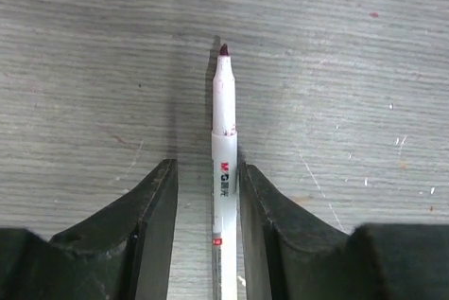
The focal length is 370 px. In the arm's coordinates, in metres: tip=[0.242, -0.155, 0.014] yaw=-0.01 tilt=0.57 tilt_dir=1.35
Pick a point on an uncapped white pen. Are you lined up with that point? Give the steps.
Uncapped white pen: at (225, 184)
Where the gripper would land: (205, 166)
Error right in the image ≈ 0.008 m
Error up in the image ≈ -0.005 m
Image right, in the arm's axes = (cos(yaw), sin(yaw)) = (cos(-0.01), sin(-0.01)) = (1.000, -0.010)
Image up, in the arm's axes = (-sin(yaw), cos(yaw)) = (0.010, 1.000)
Move = error right × image right + error up × image up = 0.008 × (1.000, -0.010) + (-0.005) × (0.010, 1.000) = (0.008, -0.005) m
New position = tip + move = (0.242, -0.155) + (0.008, -0.005) = (0.250, -0.160) m
Distance to move = √(0.008² + (-0.005)²) = 0.009 m
Lined up (within 0.02 m)? 0.009 < 0.02, so yes
